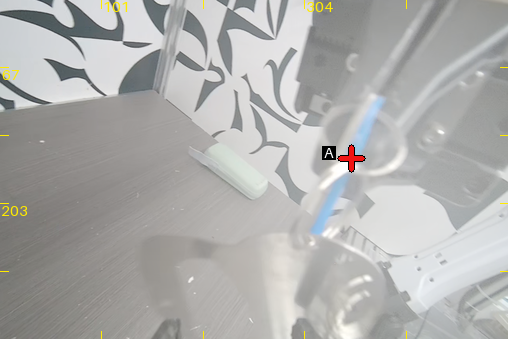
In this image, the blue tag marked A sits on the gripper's right.
